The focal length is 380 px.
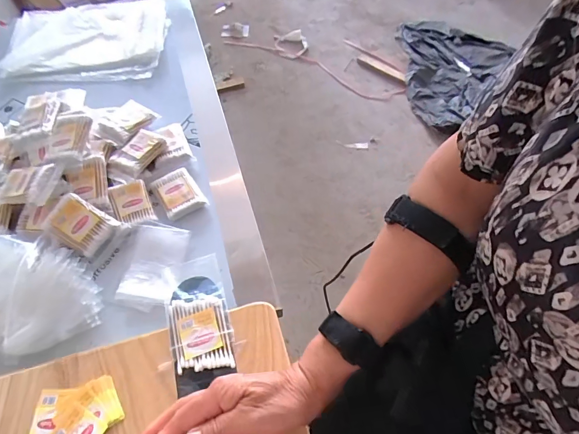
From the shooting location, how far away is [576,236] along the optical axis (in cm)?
17.7

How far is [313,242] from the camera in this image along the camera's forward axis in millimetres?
1059

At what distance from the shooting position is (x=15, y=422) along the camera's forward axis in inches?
13.90

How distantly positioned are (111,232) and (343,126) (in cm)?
90.1

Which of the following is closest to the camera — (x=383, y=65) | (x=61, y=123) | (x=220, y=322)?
(x=220, y=322)

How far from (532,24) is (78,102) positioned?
1600 millimetres

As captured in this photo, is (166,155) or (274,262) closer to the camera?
(166,155)

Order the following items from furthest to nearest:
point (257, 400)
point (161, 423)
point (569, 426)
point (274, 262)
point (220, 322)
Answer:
point (274, 262) > point (220, 322) > point (161, 423) > point (257, 400) > point (569, 426)

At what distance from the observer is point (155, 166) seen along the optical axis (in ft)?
1.90

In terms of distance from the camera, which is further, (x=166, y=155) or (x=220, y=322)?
(x=166, y=155)

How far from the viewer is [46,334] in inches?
16.73

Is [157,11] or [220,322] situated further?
[157,11]

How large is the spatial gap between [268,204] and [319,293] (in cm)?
31.3

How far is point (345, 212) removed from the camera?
1097 mm

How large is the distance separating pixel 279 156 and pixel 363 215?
1.184ft

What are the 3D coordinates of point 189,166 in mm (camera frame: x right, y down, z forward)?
(-155, -78, 577)

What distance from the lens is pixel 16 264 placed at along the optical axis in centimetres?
43.4

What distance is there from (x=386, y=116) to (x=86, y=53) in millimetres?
897

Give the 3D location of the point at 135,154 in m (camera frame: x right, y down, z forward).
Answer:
(-0.230, -0.093, 0.556)

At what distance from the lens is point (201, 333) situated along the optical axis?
390mm

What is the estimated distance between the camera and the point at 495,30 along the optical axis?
145.0cm

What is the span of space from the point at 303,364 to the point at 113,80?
0.63 meters

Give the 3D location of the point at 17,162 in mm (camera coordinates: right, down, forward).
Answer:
(-390, -79, 535)
